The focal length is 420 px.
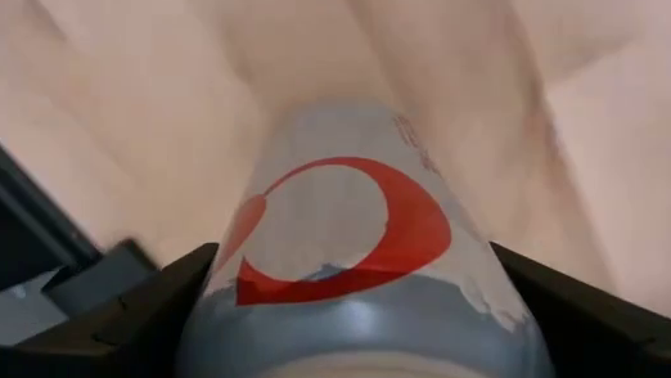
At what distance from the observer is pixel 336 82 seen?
14.9 cm

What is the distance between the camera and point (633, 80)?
14.6 cm

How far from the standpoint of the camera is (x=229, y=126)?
0.156 m

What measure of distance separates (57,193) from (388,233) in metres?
0.164

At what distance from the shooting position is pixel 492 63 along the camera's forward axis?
0.145 meters

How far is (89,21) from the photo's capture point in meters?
0.141

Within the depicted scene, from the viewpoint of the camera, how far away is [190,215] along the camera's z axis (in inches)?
6.82

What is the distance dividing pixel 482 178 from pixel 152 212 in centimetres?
13.5

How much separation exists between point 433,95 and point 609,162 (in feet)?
0.232

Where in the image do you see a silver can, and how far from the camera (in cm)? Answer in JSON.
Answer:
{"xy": [355, 300], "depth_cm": 5.7}

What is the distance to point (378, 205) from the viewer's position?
0.238 ft

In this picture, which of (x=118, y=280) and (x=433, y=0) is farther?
(x=118, y=280)

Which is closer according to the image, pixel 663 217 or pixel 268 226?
pixel 268 226

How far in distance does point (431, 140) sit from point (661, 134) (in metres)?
0.080

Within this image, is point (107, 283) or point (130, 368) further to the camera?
point (107, 283)

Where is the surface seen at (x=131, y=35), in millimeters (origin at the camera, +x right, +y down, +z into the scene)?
(-72, -54, 143)

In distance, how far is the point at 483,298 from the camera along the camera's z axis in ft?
0.208

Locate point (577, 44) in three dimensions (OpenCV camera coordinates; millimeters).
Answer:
(80, -48, 141)
